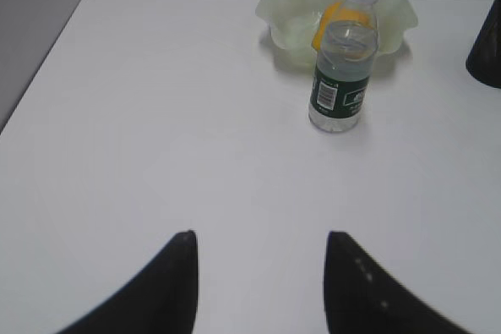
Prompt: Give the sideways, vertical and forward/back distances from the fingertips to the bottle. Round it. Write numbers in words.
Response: right: nine centimetres, then up: three centimetres, then forward: thirty-one centimetres

